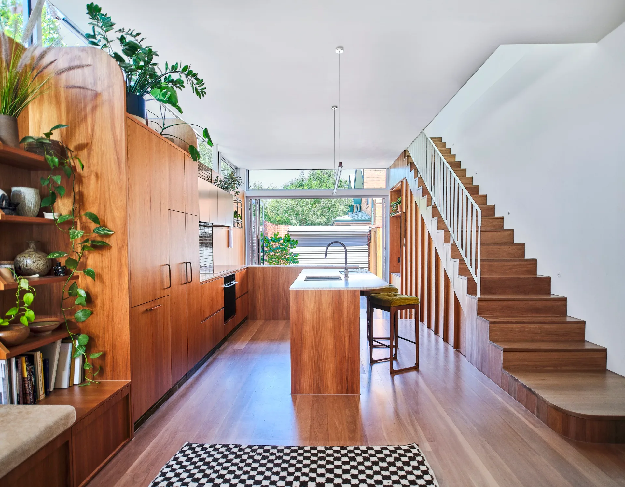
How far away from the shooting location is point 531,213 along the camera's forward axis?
3.98 meters

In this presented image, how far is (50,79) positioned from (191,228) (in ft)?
5.01

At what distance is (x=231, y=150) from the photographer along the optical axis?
5.89 m

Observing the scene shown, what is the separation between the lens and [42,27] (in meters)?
2.51

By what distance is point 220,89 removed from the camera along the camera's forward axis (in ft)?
11.9

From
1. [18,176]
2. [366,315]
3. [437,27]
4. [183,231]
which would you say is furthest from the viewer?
[366,315]

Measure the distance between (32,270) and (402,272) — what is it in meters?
5.35

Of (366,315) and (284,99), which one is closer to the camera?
(284,99)

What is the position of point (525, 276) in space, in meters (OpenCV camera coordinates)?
(2.33, 0.37, 3.80)

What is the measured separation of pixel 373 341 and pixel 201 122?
3590 millimetres

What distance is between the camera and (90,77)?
2158mm

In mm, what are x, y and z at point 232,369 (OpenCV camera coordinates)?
(-805, 1267, 3490)

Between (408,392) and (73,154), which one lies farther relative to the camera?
(408,392)

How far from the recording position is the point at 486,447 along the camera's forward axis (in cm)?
209

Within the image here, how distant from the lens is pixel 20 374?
1825 millimetres

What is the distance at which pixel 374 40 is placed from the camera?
2.77 metres

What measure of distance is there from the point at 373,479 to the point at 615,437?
5.22 feet

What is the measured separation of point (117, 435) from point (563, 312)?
394cm

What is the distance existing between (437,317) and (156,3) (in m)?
4.63

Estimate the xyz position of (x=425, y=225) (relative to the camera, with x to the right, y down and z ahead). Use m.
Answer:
(1.69, -0.27, 5.20)

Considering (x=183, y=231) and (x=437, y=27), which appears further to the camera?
(x=183, y=231)

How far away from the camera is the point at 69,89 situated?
84.8 inches

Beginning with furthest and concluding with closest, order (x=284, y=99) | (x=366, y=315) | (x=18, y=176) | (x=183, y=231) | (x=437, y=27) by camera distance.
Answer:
(x=366, y=315) > (x=284, y=99) > (x=183, y=231) > (x=437, y=27) > (x=18, y=176)
